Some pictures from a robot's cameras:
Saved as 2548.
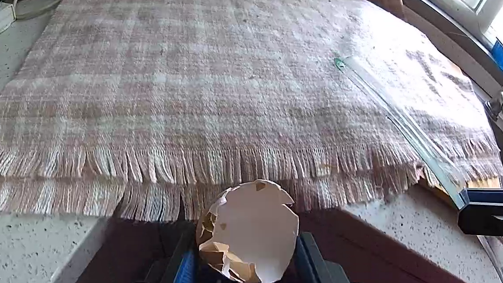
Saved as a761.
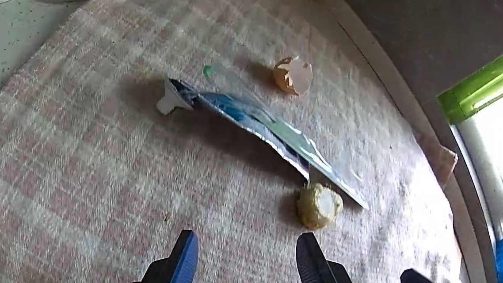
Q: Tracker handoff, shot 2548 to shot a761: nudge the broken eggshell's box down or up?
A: up
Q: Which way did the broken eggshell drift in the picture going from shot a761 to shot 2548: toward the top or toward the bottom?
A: toward the bottom
